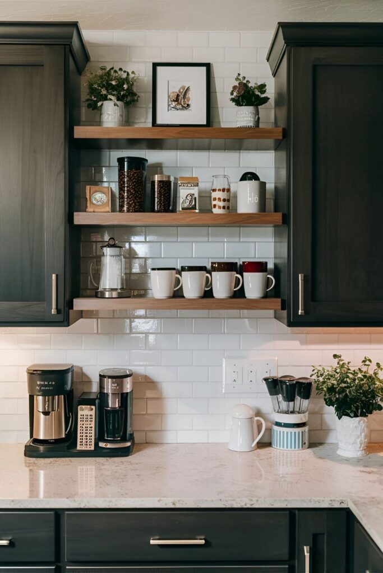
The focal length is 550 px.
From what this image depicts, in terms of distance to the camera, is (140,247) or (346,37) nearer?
(346,37)

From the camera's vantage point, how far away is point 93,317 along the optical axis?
236 centimetres

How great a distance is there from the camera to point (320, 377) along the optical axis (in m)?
2.35

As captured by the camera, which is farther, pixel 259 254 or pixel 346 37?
pixel 259 254

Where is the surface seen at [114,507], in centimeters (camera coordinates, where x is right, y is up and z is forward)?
(-25, -70, 175)

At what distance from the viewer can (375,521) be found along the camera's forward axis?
1.57 m

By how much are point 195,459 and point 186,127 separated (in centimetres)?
132

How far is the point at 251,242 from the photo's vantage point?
236 cm

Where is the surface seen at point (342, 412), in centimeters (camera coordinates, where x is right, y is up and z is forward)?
(60, -50, 217)

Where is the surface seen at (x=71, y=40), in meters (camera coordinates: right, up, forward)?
(-0.43, 0.90, 2.00)

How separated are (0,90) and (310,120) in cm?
114

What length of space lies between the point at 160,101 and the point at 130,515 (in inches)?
62.9

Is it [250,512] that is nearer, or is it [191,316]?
[250,512]

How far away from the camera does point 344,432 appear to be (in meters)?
2.17

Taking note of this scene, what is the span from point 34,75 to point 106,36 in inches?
19.1

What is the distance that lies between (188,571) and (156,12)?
2038 millimetres

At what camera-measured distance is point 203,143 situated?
222cm

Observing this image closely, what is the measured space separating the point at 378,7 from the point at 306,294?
1150 millimetres

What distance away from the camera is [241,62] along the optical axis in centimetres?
235

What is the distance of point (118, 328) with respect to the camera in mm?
2359

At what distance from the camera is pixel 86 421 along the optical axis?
216 cm
